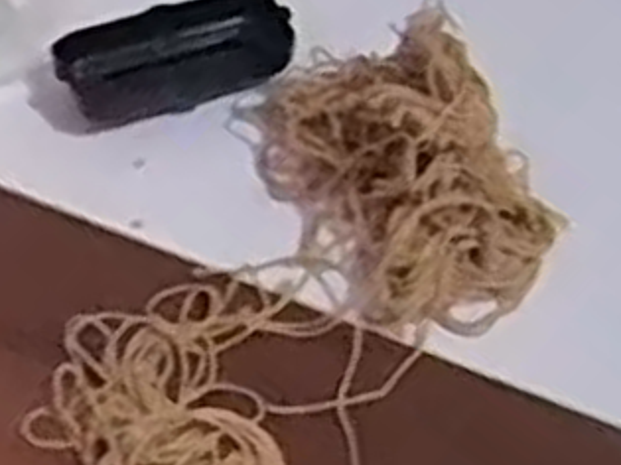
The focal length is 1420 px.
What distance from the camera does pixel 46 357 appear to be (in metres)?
0.581

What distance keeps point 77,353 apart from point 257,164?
13.2 cm

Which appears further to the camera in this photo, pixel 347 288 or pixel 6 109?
pixel 6 109

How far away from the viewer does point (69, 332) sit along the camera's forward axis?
0.580 m

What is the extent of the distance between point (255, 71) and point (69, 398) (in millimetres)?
193

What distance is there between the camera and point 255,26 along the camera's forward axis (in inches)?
26.72

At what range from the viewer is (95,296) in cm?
60.1

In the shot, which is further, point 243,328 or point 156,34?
point 156,34

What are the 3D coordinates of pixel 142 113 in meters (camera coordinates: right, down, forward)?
(-0.079, -0.057, 0.679)

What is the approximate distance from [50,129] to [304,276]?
149 mm

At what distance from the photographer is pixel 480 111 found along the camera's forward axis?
604 mm

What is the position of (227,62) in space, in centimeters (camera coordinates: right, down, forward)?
(-3.9, -8.1, 67.8)

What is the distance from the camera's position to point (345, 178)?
62.6 centimetres

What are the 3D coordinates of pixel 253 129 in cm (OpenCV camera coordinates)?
(-2.7, -4.9, 66.7)

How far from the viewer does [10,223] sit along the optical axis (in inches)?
24.86

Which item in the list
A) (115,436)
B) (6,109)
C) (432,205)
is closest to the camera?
(115,436)

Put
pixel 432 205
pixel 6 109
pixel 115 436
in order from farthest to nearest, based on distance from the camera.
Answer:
1. pixel 6 109
2. pixel 432 205
3. pixel 115 436

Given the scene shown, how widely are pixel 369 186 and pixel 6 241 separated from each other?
6.24 inches

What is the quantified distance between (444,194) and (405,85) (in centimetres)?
5.1

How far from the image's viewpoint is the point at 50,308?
0.599 m

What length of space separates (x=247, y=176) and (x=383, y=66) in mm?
83

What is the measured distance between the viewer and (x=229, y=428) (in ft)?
1.766

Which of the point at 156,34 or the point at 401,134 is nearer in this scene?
the point at 401,134
